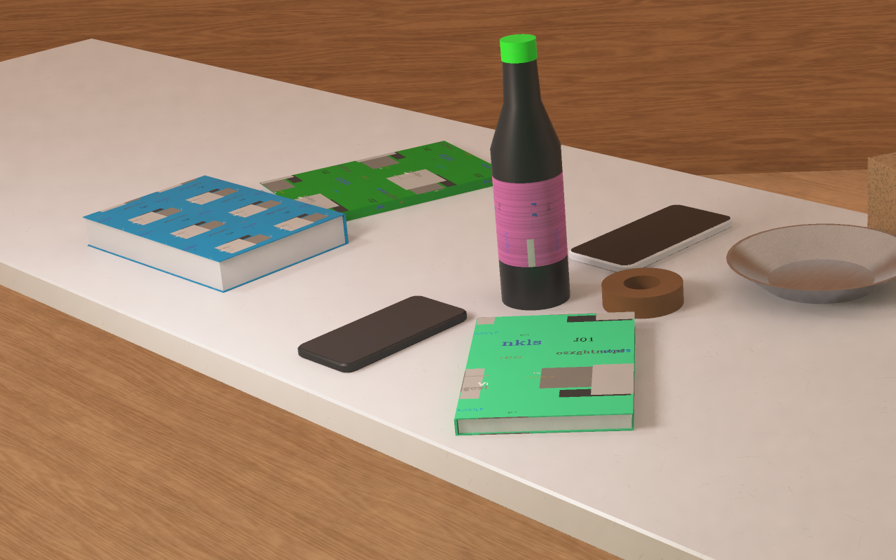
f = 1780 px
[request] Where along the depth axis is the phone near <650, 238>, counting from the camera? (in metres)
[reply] 1.65 m
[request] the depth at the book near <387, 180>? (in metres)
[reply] 1.87 m
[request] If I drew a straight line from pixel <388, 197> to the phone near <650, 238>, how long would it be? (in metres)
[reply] 0.30 m
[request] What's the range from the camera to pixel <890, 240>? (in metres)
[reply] 1.55 m
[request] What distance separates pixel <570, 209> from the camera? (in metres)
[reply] 1.76 m
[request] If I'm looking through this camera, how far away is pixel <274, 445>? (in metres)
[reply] 3.17 m
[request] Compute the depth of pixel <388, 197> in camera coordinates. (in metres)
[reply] 1.82 m
